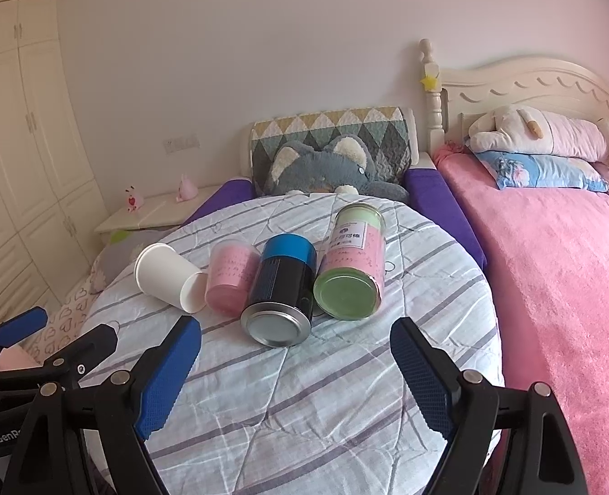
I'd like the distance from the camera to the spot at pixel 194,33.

102.6 centimeters

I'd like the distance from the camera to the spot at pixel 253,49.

105.4 centimeters

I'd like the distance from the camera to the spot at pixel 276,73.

110.9 centimeters

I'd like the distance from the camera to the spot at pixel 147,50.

109.1 centimeters

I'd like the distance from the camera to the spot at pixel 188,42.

105.8 centimeters

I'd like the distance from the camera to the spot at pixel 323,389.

21.0 centimeters

